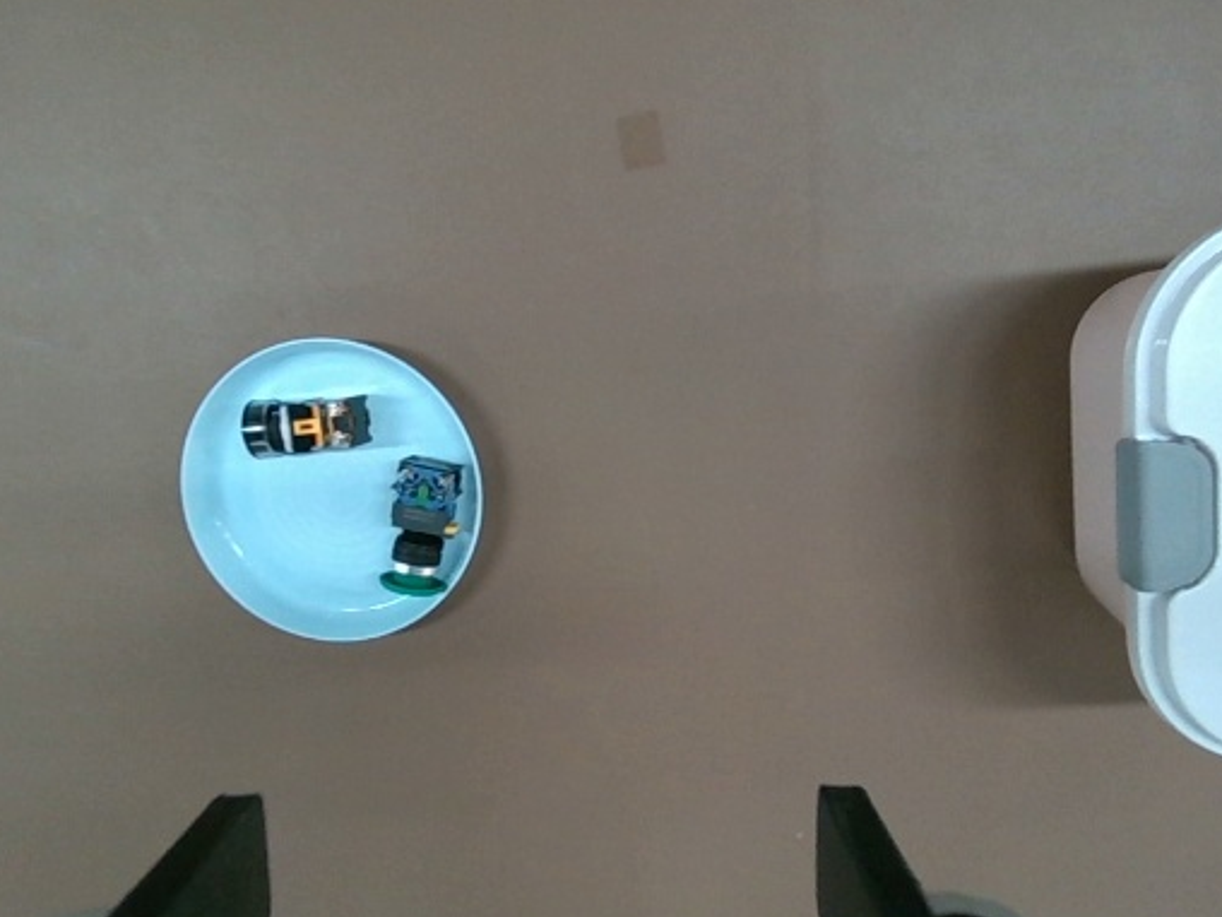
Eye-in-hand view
Would lifting the small light blue plate near [275, 557] straight up in the picture leave it on the left side of the image?
yes

Which vertical rule-of-thirds line is the orange switch farther from: left or right?
right

